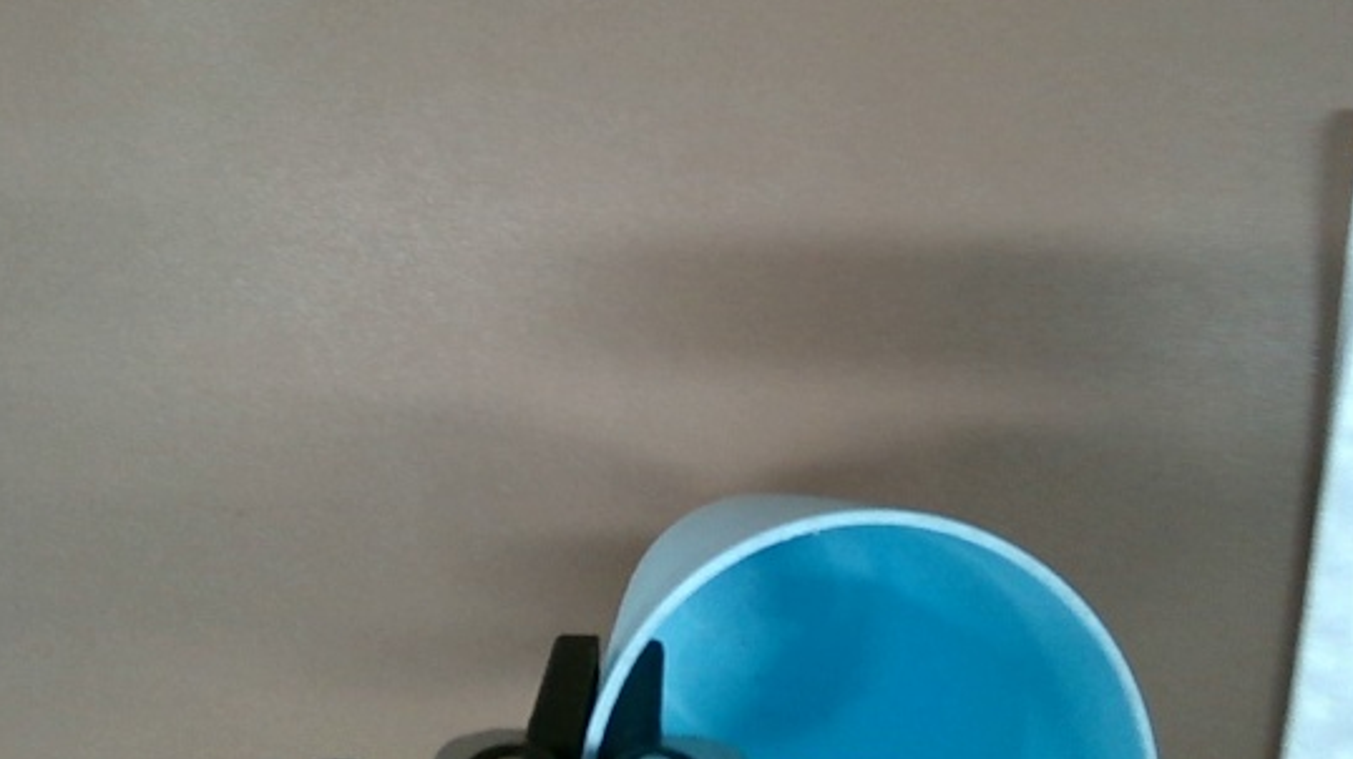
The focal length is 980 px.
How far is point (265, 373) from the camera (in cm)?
24.7
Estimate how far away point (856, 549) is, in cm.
20.3
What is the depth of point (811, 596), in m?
0.206
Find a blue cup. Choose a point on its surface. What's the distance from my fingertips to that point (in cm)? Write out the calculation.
Where the fingertips would meet: at (605, 723), depth ≈ 16.4 cm
Blue cup: at (886, 647), depth ≈ 19.6 cm
Ahead = object depth − fingertip depth = 19.6 − 16.4 = 3.2 cm
Right of the fingertips ≈ 5.5 cm
Down from the fingertips ≈ -0.3 cm
Total distance = √(ahead² + right² + down²) = √(3.2² + 5.5² + (-0.3)²) = 6.4 cm
